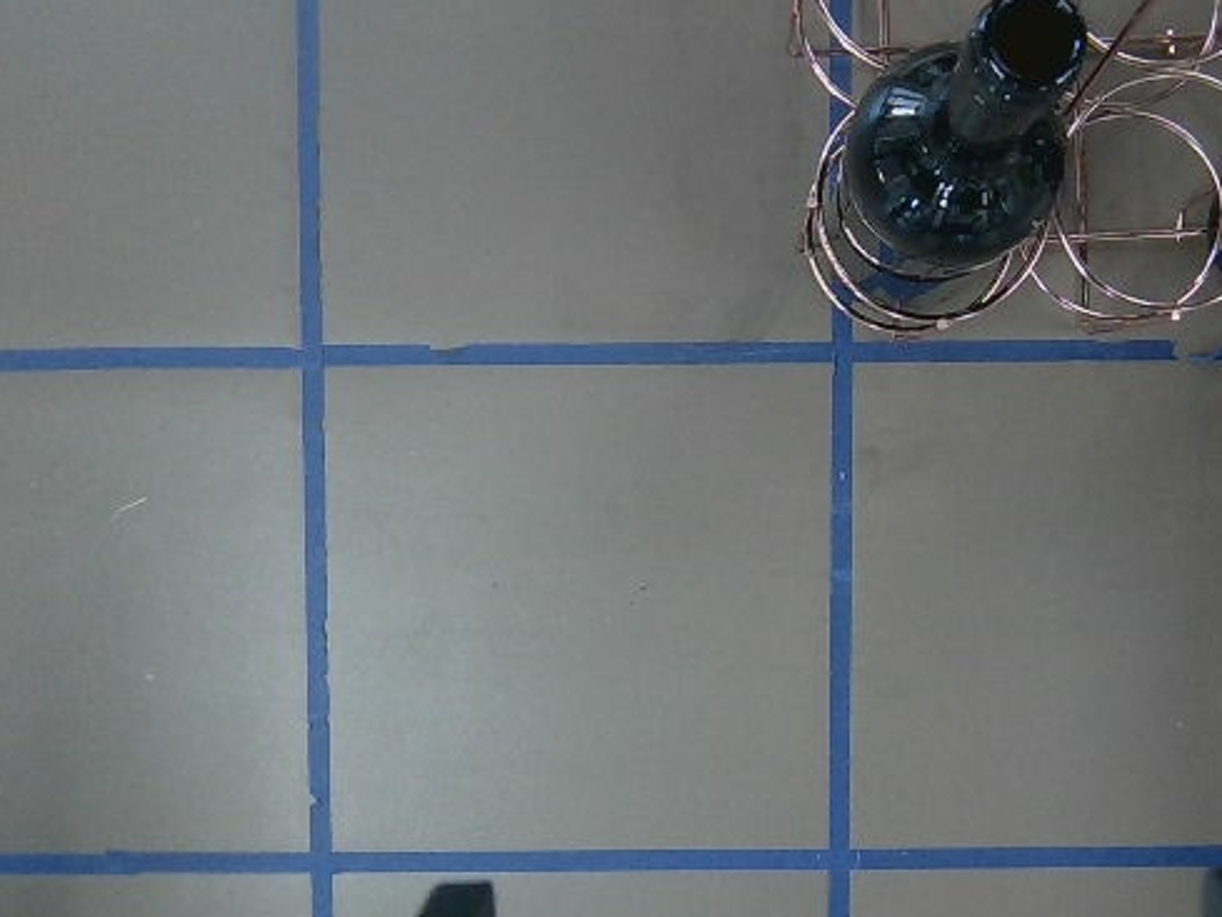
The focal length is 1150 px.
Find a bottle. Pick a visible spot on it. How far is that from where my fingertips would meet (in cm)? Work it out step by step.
Where the fingertips would meet: pixel (842, 901), depth ≈ 16.0 cm
Bottle: pixel (958, 138), depth ≈ 33.9 cm
Ahead = object depth - fingertip depth = 33.9 - 16.0 = 17.9 cm
Right of the fingertips ≈ 4.6 cm
Down from the fingertips ≈ -15.7 cm
Total distance = √(ahead² + right² + down²) = √(17.9² + 4.6² + (-15.7)²) = 24.2 cm
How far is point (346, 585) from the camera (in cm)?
53.8
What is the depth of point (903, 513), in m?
0.539
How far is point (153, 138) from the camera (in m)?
0.527
